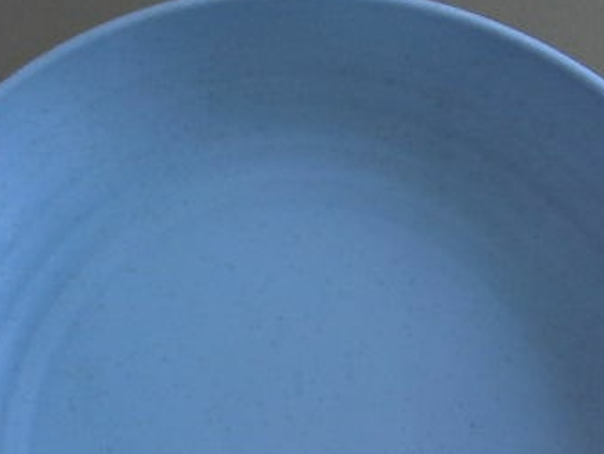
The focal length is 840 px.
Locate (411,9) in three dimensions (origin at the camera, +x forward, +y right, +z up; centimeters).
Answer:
(18.3, 2.4, 4.7)

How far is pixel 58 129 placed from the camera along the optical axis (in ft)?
0.659

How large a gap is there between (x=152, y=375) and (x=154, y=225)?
3.8 centimetres

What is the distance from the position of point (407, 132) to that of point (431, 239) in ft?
0.087

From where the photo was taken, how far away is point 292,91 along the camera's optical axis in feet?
0.664

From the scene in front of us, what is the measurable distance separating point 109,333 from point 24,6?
9.2 centimetres

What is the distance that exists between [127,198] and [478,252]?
8.8cm

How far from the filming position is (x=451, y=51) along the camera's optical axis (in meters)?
0.187

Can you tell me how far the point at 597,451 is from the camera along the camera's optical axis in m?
0.194

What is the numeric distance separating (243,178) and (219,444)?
0.218ft

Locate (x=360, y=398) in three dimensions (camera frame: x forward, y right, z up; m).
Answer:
(0.203, 0.014, -0.042)

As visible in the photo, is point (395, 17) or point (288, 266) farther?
point (288, 266)

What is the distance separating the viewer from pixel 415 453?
0.200 meters

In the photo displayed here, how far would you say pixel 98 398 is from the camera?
0.210 meters

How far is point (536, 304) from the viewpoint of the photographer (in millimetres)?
199

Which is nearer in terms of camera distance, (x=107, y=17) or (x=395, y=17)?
(x=395, y=17)

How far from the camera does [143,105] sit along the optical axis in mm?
202

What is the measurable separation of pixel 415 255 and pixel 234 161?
5.0cm

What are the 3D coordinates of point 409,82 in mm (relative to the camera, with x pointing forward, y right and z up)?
(195, 25, 34)

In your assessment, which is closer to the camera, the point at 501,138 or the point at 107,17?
the point at 501,138

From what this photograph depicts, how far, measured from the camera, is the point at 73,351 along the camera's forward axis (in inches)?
8.30
